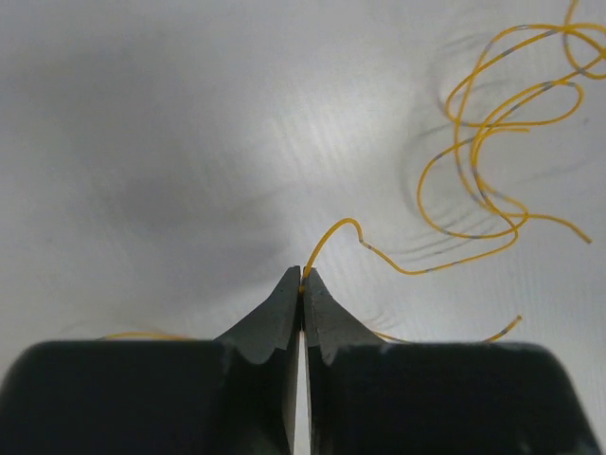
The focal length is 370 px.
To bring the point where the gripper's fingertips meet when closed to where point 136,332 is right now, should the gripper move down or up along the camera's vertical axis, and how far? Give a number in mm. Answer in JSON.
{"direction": "down", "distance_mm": 27}

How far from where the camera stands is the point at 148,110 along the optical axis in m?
0.142

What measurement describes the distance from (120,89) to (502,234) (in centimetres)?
18.5

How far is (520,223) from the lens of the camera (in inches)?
7.42

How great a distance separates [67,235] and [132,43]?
0.258ft

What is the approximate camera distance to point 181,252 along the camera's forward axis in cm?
15.9

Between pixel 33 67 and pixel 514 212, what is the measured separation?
0.216 metres

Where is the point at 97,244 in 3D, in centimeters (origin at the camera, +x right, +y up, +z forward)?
(-8.5, -0.4, 15.1)

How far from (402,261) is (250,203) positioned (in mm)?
79

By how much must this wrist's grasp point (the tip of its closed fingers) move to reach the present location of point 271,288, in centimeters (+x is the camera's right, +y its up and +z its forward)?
(-1.4, -0.8, 2.2)

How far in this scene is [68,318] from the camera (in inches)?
6.18

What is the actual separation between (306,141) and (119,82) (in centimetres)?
7.4

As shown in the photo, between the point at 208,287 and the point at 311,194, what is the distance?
6.1 centimetres

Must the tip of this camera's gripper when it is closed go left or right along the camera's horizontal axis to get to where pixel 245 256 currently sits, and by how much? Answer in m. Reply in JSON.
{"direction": "left", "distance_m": 0.025}

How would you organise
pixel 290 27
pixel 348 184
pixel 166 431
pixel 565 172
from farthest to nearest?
pixel 565 172
pixel 348 184
pixel 290 27
pixel 166 431

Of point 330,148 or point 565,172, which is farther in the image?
point 565,172

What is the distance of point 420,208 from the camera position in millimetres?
175

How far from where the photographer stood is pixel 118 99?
0.456 feet

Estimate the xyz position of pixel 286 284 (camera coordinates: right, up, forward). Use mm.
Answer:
(-6, -17, 121)

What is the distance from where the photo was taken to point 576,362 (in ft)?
0.733

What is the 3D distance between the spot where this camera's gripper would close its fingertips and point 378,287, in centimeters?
5.1

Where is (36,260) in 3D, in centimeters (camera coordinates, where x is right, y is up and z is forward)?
(-10.8, -1.1, 14.8)

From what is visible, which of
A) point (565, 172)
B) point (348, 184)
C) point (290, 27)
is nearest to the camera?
point (290, 27)

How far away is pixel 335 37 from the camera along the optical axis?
0.486ft

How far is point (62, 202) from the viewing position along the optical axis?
145mm

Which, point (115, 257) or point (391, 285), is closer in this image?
point (115, 257)

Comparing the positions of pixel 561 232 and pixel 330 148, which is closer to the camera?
pixel 330 148
